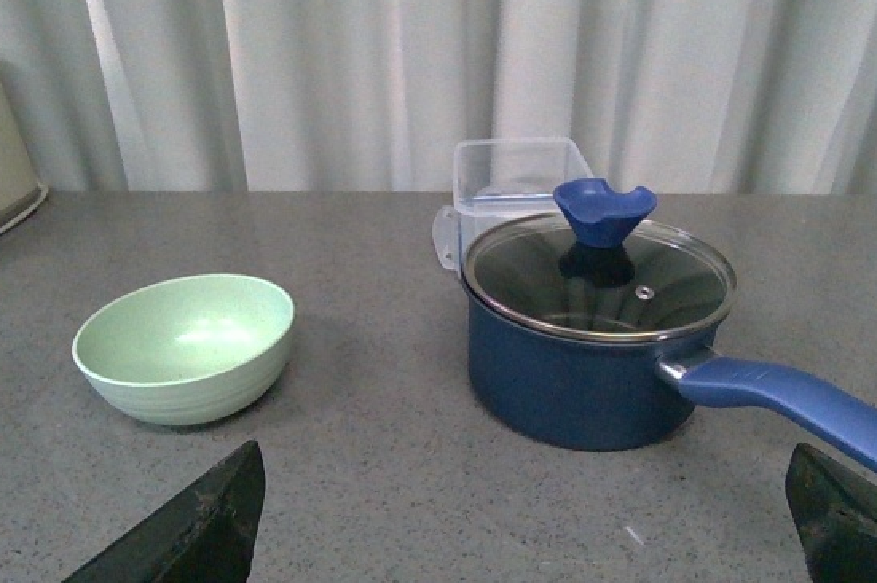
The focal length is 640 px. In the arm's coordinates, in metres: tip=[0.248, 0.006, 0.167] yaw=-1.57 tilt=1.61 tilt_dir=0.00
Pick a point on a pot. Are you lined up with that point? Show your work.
Pot: at (579, 368)
Going straight down, the gripper lands: below the image
Error right in the image ≈ 0.052 m
Error up in the image ≈ 0.213 m
Image right, in the arm's axes = (cos(yaw), sin(yaw)) = (cos(-1.57), sin(-1.57)) = (0.001, -1.000)
Image up, in the arm's axes = (-sin(yaw), cos(yaw)) = (1.000, 0.001)
Move = error right · image right + error up · image up = 0.052 · (0.001, -1.000) + 0.213 · (1.000, 0.001) = (0.213, -0.052) m
Goal = tip + move = (0.248, 0.006) + (0.213, -0.052) = (0.461, -0.046) m
Length of the move = √(0.213² + (-0.052)²) = 0.219 m
Lined up (within 0.02 m)? 0.219 ≥ 0.02, so no
